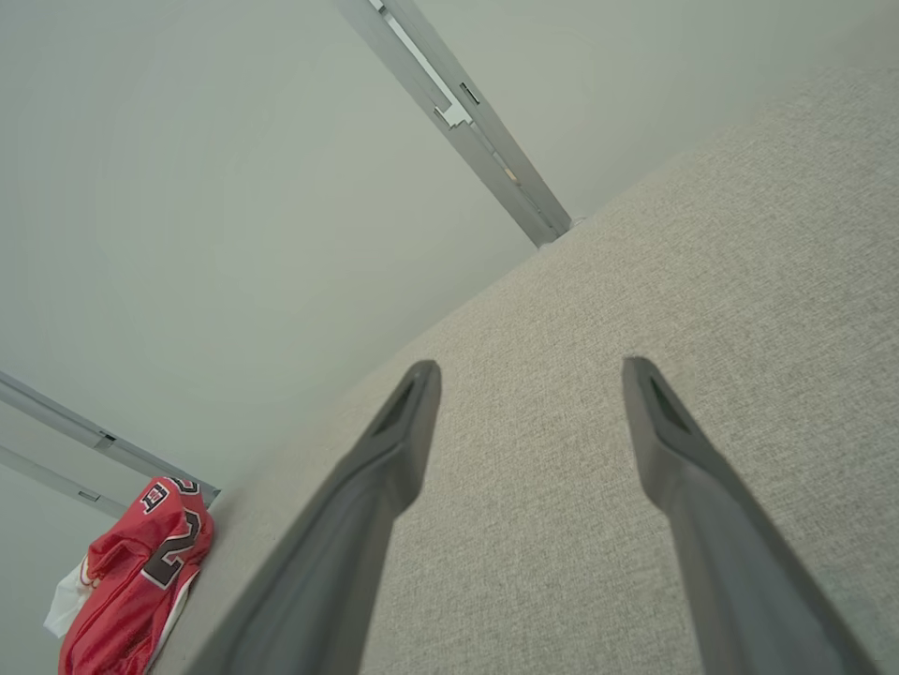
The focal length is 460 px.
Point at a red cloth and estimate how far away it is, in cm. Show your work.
Position in the image: (146, 556)
Edges: (87, 558), (174, 603)
Size in pixels = sqrt((174 - 87)^2 + (603 - 558)^2) = 98 px
True size ≈ 9.3 cm
Distance = focal length * true size / size in pixels = 460 * 9.3 / 98 = 43.7 cm
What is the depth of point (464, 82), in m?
0.635
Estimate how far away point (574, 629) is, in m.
0.186
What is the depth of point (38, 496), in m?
0.826
